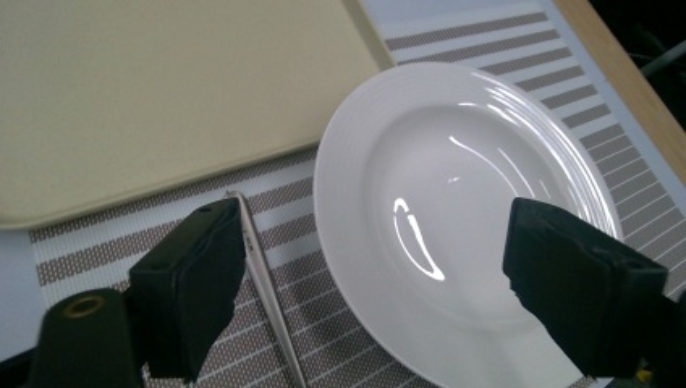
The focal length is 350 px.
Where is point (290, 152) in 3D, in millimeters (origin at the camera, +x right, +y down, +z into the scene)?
(-33, -26, 220)

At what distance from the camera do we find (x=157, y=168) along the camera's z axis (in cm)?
20.1

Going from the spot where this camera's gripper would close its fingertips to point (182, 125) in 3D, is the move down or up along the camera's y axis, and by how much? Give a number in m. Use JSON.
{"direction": "up", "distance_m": 0.048}

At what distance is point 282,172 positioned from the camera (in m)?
0.224

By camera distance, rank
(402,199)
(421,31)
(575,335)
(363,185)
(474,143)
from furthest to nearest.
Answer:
(421,31) → (474,143) → (402,199) → (363,185) → (575,335)

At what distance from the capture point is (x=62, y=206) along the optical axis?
181 mm

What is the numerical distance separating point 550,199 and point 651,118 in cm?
23.3

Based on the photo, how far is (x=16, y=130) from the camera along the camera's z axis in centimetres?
18.8

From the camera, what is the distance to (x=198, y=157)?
20.9cm

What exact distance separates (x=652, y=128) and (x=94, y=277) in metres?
0.498

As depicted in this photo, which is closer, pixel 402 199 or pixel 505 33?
pixel 402 199

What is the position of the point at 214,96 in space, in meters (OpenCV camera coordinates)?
(-0.083, -0.063, 0.226)

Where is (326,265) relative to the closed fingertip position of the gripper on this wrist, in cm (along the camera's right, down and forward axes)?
(-1.9, 3.7, 9.7)

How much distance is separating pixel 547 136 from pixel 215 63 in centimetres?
24.0

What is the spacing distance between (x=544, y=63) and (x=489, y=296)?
9.57 inches

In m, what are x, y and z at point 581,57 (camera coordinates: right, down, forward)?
(0.243, -0.138, 0.354)

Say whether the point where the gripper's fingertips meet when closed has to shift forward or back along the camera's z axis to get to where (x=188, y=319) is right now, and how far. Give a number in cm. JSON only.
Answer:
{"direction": "back", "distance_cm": 4.5}

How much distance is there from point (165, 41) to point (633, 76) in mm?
472

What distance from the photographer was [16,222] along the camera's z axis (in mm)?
169

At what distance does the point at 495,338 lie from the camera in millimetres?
198

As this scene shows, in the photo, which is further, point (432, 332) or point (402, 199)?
point (402, 199)

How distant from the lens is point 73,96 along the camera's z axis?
0.665 ft

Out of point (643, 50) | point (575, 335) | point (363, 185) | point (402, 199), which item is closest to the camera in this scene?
point (575, 335)

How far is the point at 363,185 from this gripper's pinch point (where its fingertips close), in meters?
0.097

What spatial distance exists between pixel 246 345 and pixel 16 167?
0.151 meters

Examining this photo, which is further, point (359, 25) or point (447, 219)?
point (359, 25)

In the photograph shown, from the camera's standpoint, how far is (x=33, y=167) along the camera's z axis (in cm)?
18.4
